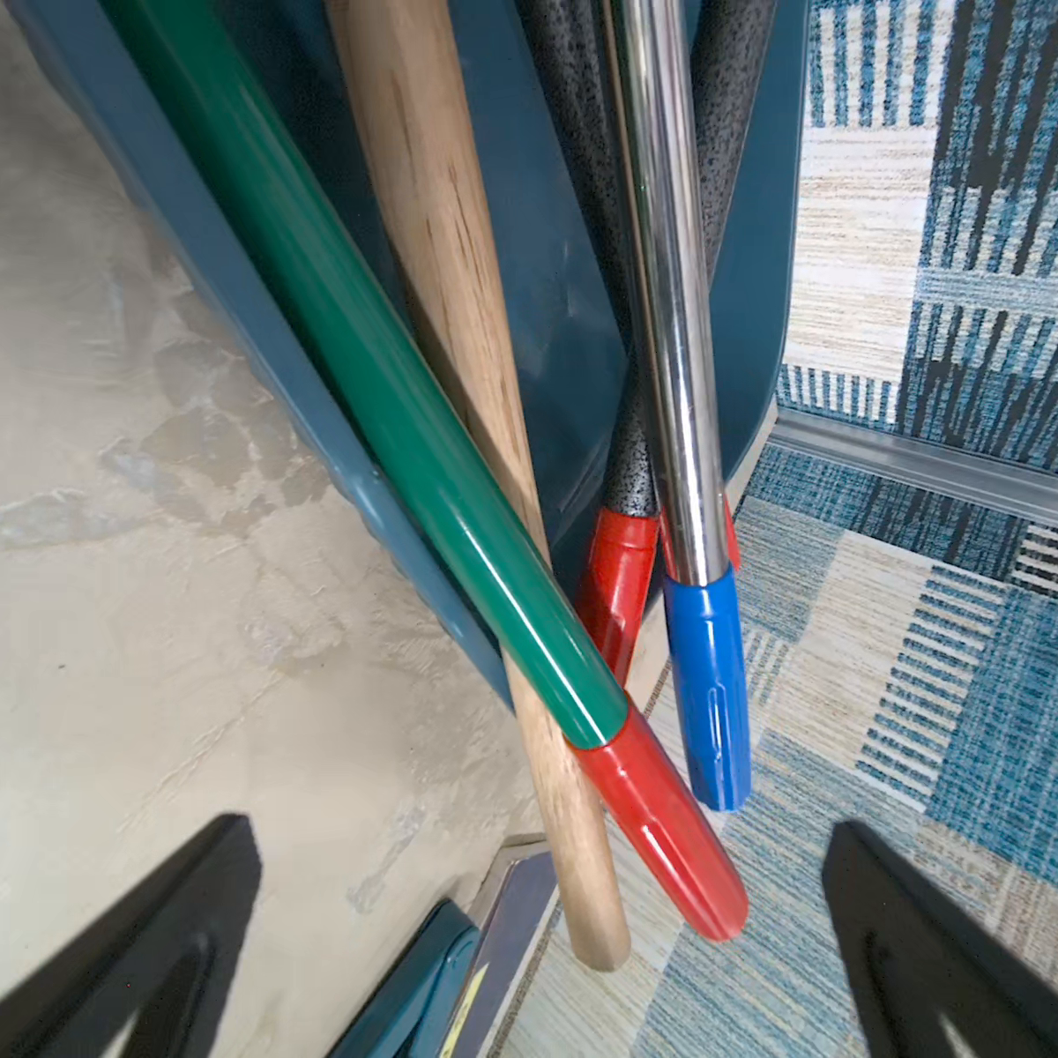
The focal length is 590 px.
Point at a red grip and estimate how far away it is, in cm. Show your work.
Location: (648, 799)
Edge pixels: (636, 851), (701, 810)
Span in the image = √((701 − 636)² + (851 − 810)²) = 77 px
True span ≈ 2.6 cm
Depth = focal length × true span / span in the image = 590 × 2.6 / 77 = 19.9 cm
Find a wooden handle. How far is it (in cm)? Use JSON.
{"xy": [395, 41], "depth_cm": 13.5}
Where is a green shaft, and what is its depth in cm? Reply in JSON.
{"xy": [313, 270], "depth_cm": 11.8}
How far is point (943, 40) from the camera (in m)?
0.304
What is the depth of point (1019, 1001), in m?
0.064
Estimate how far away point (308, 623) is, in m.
0.224
